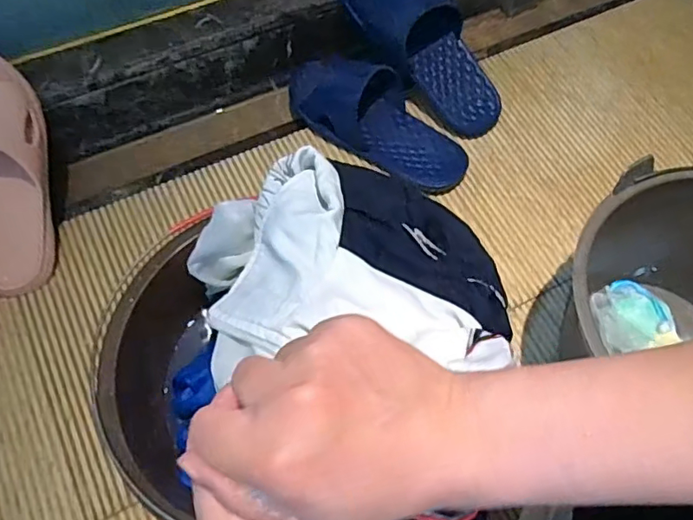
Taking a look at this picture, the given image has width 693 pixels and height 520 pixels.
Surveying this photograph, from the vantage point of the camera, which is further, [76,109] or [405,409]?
[76,109]

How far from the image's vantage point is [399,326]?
0.340 metres

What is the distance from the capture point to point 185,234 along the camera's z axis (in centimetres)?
45.8

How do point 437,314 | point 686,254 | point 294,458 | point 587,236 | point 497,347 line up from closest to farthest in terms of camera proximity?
point 294,458
point 497,347
point 437,314
point 587,236
point 686,254

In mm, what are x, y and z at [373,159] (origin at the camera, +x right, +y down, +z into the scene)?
(38, -124, 691)

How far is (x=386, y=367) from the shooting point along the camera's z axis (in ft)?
0.676

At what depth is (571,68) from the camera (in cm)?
77.9

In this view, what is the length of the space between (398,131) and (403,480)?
57.3 cm

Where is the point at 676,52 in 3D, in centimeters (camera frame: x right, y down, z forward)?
(48.5, -30.1, 77.4)

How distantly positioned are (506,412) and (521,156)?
0.579 m

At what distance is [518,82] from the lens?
0.763 metres

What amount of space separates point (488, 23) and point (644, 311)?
1.672 feet

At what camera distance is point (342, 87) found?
697 mm

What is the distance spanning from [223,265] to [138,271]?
0.067m

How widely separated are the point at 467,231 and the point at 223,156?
40.7 cm

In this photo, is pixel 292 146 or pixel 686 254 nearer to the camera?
pixel 686 254

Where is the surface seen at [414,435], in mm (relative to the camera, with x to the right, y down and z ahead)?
(26, 66, 196)

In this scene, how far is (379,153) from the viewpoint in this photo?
69.3cm

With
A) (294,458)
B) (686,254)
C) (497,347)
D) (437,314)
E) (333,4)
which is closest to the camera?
(294,458)

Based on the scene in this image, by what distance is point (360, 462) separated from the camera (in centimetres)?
19.1

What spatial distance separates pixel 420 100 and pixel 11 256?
51.6 cm

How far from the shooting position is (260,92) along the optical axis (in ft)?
2.537

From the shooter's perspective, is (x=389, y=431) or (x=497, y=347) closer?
(x=389, y=431)
